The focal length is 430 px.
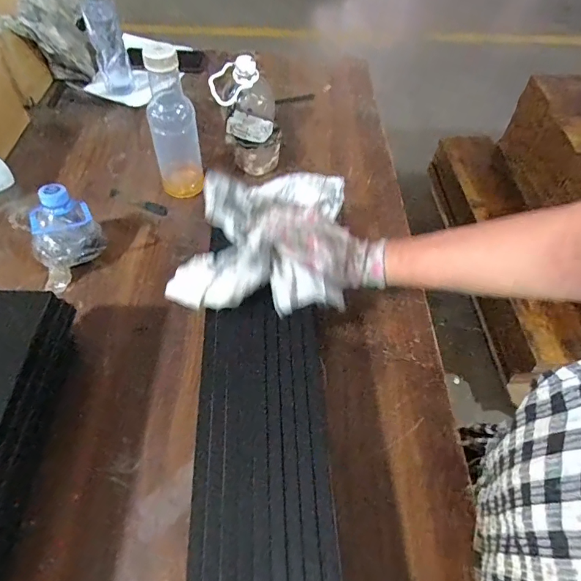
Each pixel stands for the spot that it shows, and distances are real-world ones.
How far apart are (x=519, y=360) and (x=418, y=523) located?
985 mm

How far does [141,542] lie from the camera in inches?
15.48

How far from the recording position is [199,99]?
788mm

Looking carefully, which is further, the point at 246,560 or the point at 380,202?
the point at 380,202

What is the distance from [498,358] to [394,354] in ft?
2.955

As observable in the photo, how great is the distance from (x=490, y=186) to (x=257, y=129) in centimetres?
119.2

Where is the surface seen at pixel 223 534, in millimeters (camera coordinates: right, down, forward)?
(-52, 188, 329)

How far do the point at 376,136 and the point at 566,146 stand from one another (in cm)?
76.9

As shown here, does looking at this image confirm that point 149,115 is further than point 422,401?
Yes

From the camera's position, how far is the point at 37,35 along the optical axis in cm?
70.2

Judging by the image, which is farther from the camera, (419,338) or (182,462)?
(419,338)

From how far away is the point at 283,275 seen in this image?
1.482 ft

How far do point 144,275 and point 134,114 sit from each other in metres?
0.370

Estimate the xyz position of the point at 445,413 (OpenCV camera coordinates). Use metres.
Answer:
(0.174, 0.137, 0.478)

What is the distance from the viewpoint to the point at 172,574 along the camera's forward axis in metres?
0.379

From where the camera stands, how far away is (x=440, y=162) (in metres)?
1.536

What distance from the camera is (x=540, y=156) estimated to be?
1.237 meters

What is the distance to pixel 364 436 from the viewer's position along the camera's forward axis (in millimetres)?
460

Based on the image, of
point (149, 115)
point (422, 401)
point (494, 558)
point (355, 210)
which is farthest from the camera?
point (355, 210)

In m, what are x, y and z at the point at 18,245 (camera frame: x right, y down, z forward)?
(-0.366, -0.060, 0.573)

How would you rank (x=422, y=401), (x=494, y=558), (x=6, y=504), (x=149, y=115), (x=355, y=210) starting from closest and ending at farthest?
(x=494, y=558), (x=6, y=504), (x=422, y=401), (x=149, y=115), (x=355, y=210)

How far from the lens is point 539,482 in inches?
9.43

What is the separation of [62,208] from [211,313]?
247 mm
